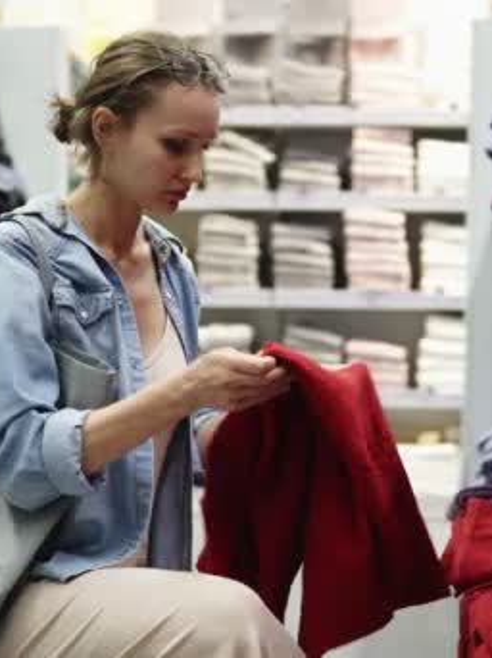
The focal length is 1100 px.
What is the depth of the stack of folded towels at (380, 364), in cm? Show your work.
Opposite edges: (345, 361), (409, 361)
True size ≈ 26.0 cm
Size in pixels = 409 − 345 = 64 px
Depth = focal length × true size / size in pixels = 1100 × 26.0 / 64 = 446.9 cm
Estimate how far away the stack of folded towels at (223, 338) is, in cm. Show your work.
Opposite edges: (198, 336), (254, 335)
True size ≈ 23.1 cm
Size in pixels = √((254 − 198)² + (336 − 335)²) = 56 px
Depth = focal length × true size / size in pixels = 1100 × 23.1 / 56 = 453.8 cm
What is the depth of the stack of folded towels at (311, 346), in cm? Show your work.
Opposite edges: (283, 336), (343, 353)
True size ≈ 26.6 cm
Size in pixels = √((343 − 283)² + (353 − 336)²) = 62 px
Depth = focal length × true size / size in pixels = 1100 × 26.6 / 62 = 471.9 cm
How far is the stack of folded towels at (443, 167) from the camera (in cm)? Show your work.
Opposite edges: (443, 139), (443, 196)
True size ≈ 22.9 cm
Size in pixels = 196 − 139 = 57 px
Depth = focal length × true size / size in pixels = 1100 × 22.9 / 57 = 441.9 cm
